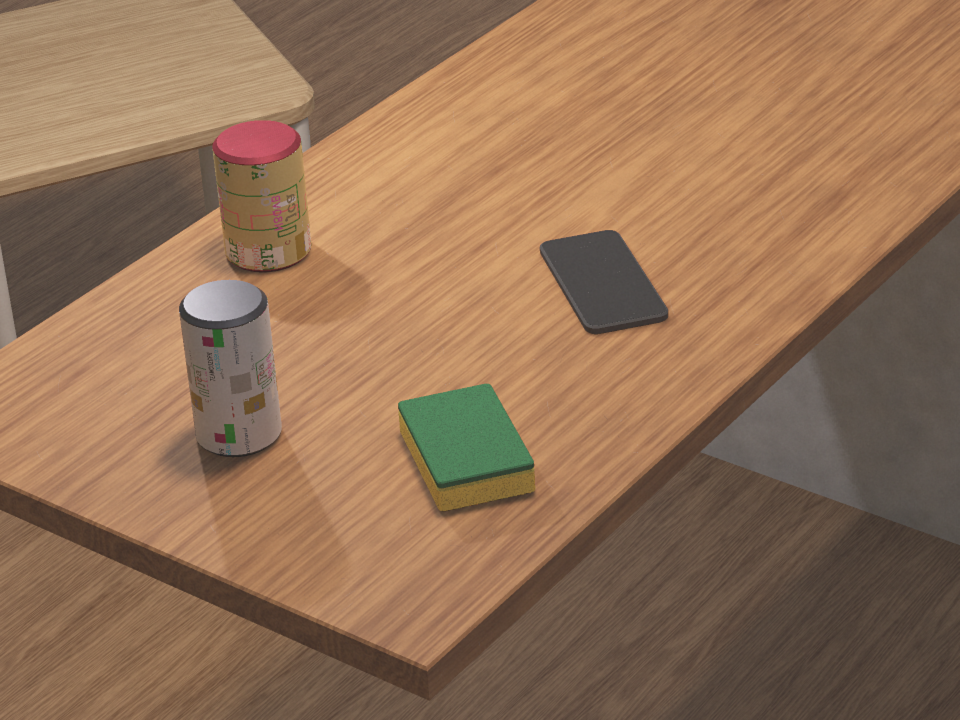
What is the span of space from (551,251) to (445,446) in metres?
0.32

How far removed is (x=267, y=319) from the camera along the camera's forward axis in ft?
6.26

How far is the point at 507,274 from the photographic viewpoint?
2.15 meters

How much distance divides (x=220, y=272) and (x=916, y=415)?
1029 mm

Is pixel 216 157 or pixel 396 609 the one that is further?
pixel 216 157

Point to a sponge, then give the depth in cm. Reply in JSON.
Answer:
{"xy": [466, 447], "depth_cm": 189.7}

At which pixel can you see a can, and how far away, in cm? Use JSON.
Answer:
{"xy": [262, 195], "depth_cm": 213.2}

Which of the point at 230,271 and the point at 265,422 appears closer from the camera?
the point at 265,422

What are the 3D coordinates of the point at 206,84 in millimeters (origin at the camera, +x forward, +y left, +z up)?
(3023, 321, 323)

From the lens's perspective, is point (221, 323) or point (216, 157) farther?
point (216, 157)

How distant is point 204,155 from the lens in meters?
3.41

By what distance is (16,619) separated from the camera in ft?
9.63

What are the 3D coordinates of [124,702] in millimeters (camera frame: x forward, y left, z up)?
(2802, 387, -373)

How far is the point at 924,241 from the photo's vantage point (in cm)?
221.2

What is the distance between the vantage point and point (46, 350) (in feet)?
6.86

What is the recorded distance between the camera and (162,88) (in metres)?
3.02

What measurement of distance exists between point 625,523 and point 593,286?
3.120 ft

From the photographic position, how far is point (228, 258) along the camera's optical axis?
7.176 feet

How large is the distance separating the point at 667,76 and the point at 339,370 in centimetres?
56.7
